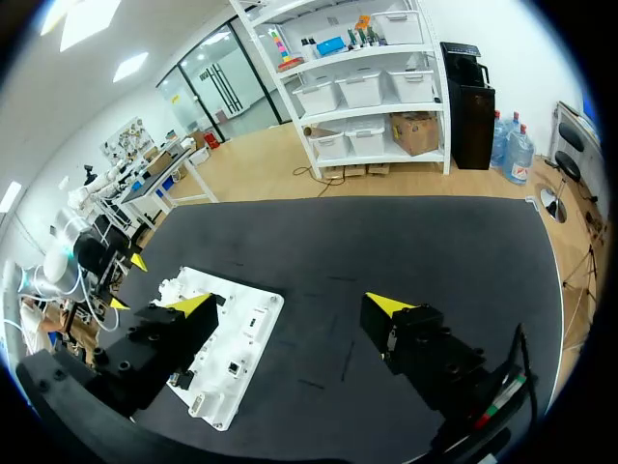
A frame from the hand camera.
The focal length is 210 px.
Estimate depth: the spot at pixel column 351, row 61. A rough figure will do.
I'd estimate 119 cm.
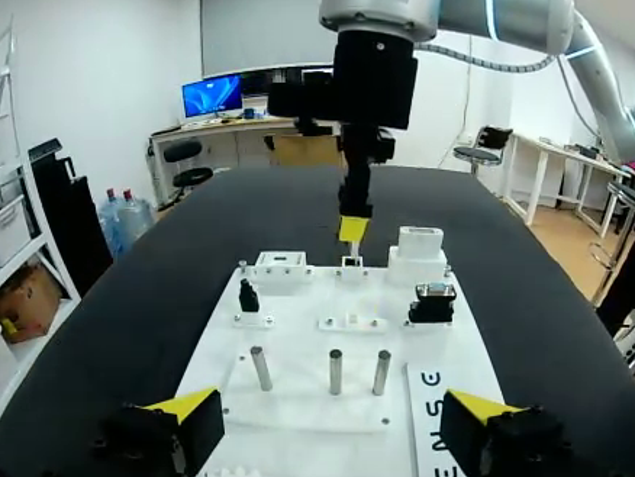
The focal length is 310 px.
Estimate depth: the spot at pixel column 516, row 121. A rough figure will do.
I'd estimate 204 cm.
